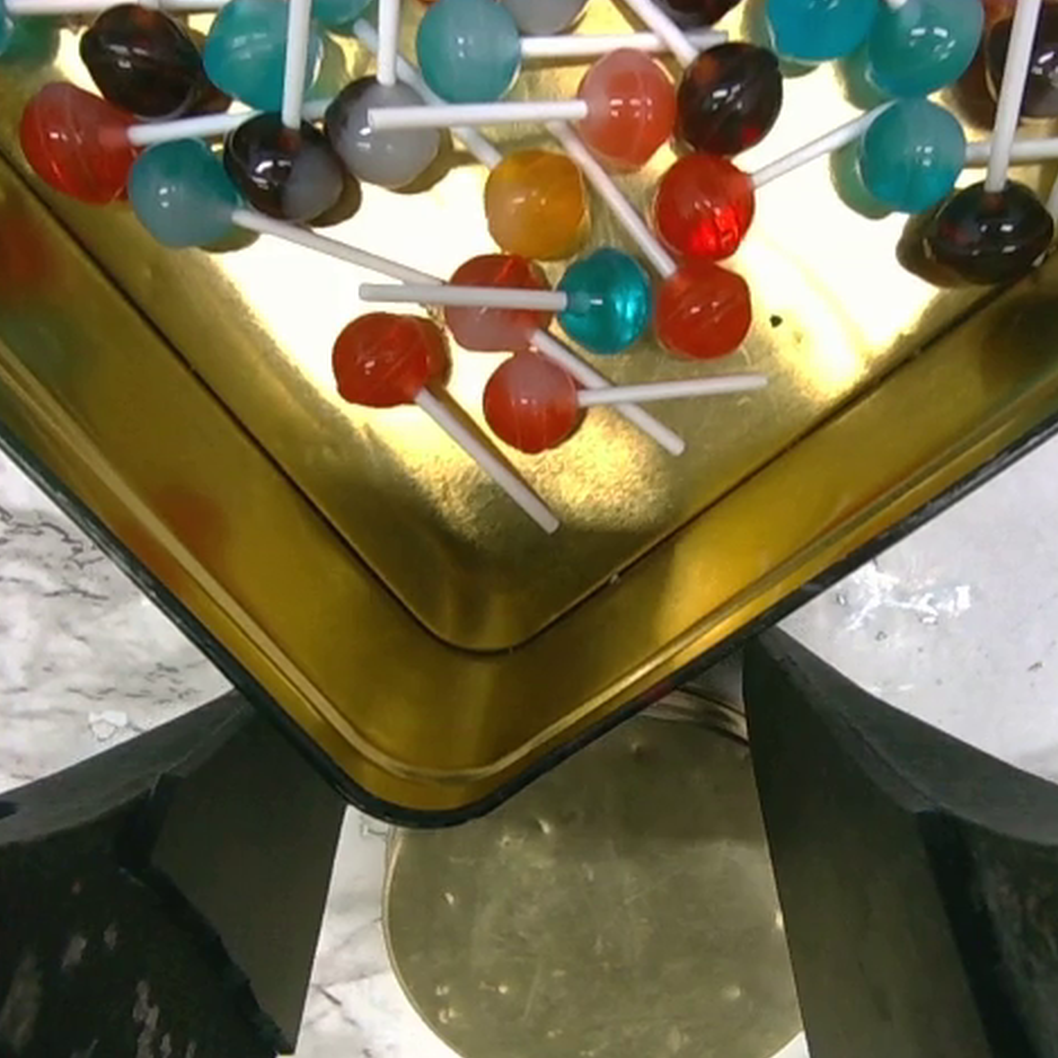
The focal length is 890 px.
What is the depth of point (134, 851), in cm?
7.3
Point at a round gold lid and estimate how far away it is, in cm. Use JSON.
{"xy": [585, 932], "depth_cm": 15.3}
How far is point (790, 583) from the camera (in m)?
0.094
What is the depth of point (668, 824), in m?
0.146
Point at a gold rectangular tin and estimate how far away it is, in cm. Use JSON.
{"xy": [427, 662], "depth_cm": 13.8}
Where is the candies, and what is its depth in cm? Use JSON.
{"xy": [540, 210], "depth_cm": 11.8}
